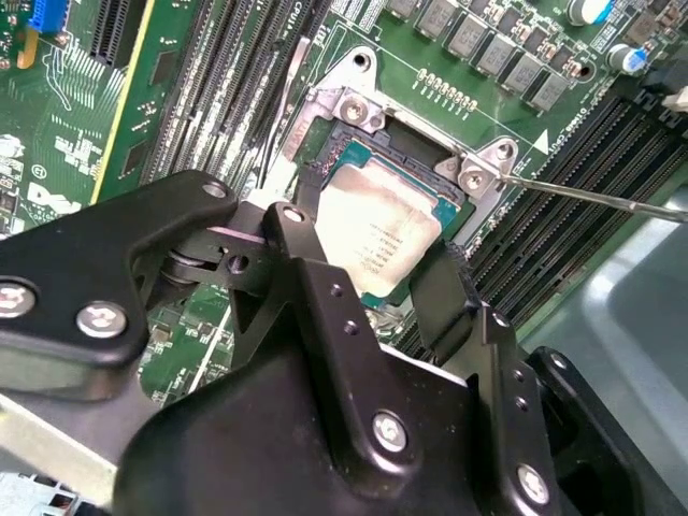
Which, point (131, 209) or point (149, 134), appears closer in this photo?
point (131, 209)

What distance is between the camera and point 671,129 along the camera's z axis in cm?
13.4

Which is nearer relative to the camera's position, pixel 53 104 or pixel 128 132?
pixel 128 132

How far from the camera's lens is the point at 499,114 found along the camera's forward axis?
5.41 inches

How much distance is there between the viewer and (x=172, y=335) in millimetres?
190

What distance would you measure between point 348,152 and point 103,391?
10.1 centimetres

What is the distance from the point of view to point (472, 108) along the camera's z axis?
0.136 metres

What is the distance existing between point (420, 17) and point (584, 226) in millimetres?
94

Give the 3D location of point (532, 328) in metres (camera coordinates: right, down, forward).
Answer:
(0.081, 0.031, 0.180)

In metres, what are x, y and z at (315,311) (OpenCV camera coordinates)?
(-0.005, 0.010, 0.078)

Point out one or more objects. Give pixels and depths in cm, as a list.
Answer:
- thin lever (603, 198): 10.2 cm
- socket (356, 106): 13.2 cm
- cpu (376, 231): 14.6 cm

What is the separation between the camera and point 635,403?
0.134 meters

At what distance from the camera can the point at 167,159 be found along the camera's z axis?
144 mm

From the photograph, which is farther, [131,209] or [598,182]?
[598,182]

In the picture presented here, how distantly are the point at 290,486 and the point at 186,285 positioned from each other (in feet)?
0.216

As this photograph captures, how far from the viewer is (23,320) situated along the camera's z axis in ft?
0.182

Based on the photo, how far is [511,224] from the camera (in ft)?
0.505

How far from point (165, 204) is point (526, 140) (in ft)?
0.376
